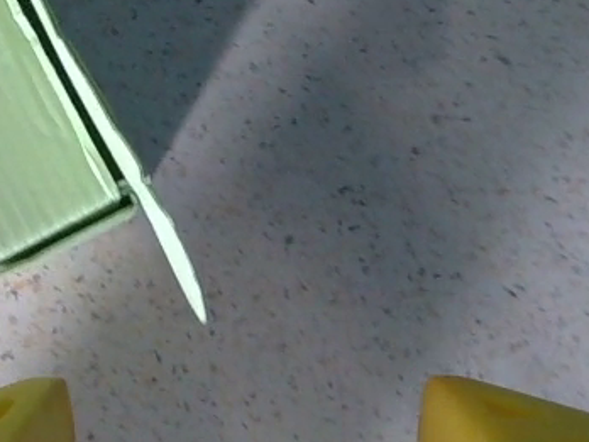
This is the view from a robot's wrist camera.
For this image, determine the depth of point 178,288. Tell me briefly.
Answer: Close to 25.8 centimetres.
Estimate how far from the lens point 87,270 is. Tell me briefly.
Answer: Roughly 24.9 centimetres.
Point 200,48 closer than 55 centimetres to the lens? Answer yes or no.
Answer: yes
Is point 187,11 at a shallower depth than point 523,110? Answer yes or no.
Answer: yes
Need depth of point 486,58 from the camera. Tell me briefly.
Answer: The depth is 29.9 centimetres.
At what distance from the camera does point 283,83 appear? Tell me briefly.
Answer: 27.2 centimetres.
